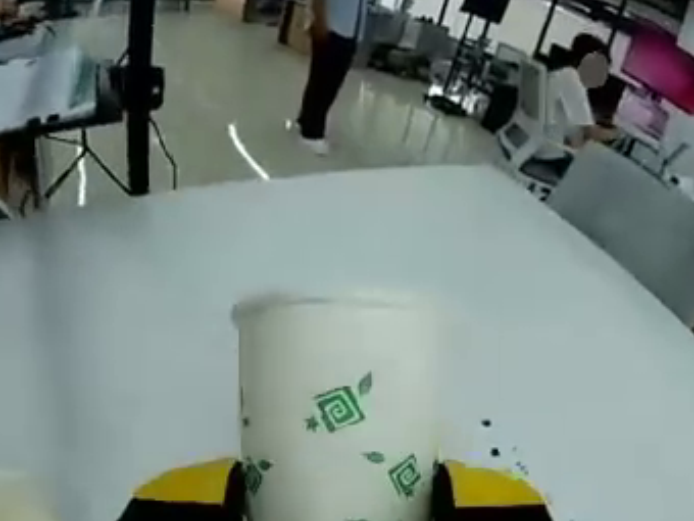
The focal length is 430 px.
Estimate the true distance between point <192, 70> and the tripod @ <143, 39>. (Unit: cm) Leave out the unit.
333.0
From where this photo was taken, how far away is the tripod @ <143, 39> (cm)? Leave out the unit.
47.5
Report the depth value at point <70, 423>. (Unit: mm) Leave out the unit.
278
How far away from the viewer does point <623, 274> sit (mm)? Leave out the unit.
744
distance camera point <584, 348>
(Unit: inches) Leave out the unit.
20.7
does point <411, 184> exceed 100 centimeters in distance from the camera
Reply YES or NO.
NO
